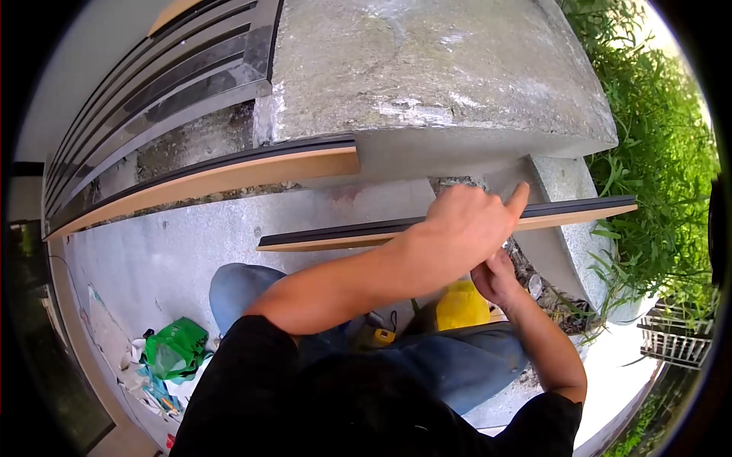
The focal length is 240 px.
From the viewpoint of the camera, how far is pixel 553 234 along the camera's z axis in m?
1.013

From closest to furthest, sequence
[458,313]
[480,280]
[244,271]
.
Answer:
1. [244,271]
2. [480,280]
3. [458,313]

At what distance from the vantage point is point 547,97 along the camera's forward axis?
24.8cm

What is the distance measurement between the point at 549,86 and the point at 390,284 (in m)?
0.402

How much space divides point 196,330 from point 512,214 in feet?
3.746

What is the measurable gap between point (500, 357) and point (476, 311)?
0.280m

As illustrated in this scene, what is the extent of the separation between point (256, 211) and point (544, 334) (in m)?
0.851

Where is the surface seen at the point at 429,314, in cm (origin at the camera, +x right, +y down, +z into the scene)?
(20.0, 27.6, 72.8)

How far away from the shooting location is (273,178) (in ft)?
2.627

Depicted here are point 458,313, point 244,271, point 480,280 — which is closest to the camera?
point 244,271

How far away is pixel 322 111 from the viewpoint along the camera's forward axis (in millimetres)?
253

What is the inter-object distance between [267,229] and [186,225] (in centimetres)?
39.9

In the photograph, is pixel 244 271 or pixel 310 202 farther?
pixel 310 202

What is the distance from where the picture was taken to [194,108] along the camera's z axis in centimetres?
31.7

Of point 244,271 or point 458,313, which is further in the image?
point 458,313

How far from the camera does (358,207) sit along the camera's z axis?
0.724 meters

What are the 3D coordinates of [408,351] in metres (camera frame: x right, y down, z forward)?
(0.088, 0.270, 0.477)

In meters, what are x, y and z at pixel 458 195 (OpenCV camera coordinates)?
(0.088, -0.035, 0.220)

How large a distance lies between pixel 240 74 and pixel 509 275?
1.737 ft

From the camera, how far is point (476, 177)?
0.762 m

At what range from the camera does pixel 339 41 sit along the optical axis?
24.8cm

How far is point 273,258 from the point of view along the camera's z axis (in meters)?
0.765
